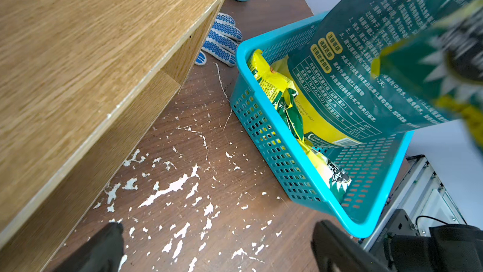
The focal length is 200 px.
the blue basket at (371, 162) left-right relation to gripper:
right
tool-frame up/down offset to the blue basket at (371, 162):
0.12 m down
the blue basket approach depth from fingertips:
0.20 m
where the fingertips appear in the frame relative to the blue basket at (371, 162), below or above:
below
